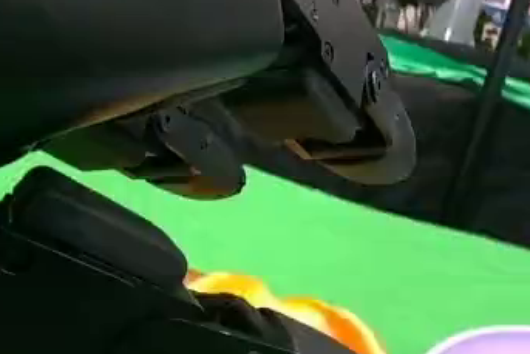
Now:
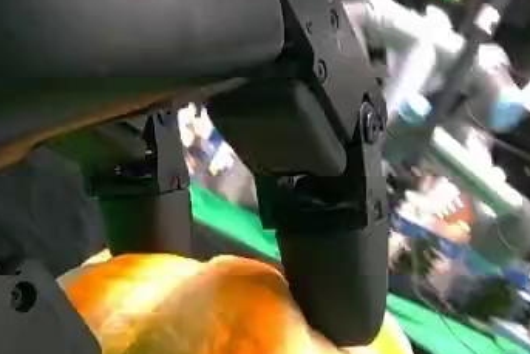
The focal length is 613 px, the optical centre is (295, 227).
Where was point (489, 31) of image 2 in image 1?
out of view
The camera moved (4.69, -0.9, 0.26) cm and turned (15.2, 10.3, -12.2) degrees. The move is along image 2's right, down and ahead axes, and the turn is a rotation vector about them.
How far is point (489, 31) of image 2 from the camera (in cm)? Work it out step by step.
Same point in image 1: out of view, so can't triangulate
Depth by eye ~ 79.3 cm
